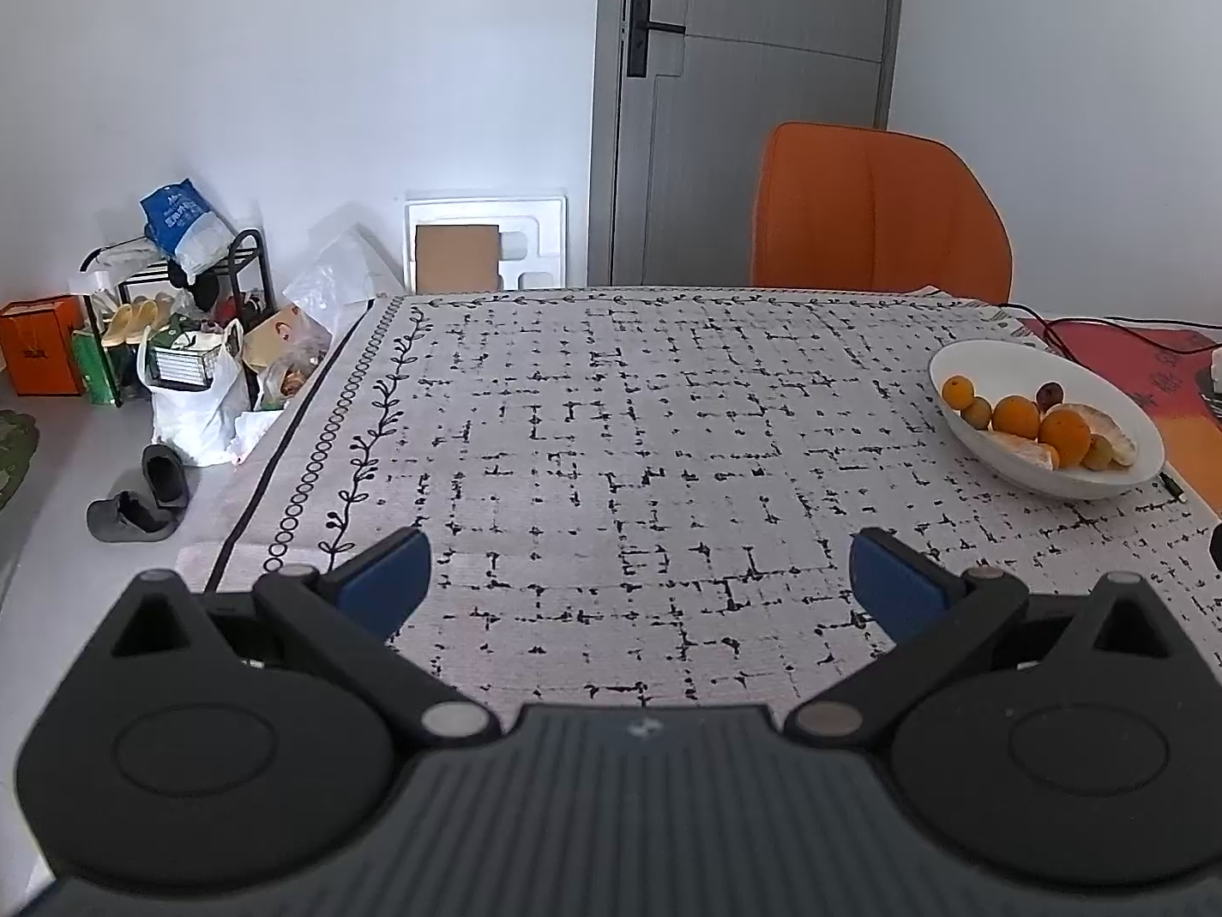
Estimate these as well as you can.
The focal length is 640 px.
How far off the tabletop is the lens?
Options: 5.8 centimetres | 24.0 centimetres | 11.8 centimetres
24.0 centimetres
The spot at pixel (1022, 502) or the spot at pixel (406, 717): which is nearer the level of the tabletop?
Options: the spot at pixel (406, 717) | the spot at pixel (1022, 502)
the spot at pixel (1022, 502)
